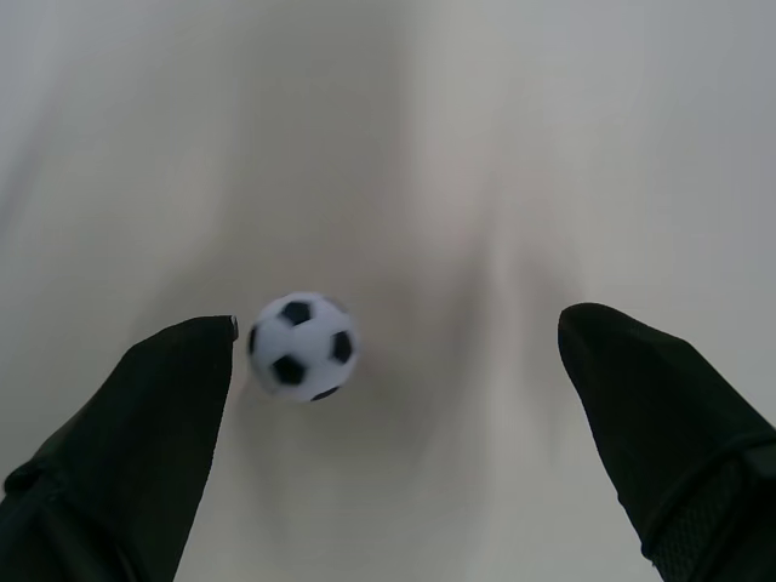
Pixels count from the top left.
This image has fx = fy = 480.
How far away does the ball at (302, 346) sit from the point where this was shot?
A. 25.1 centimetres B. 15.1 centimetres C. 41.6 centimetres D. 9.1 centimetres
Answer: D.
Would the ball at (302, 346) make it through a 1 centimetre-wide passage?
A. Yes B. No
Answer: B.
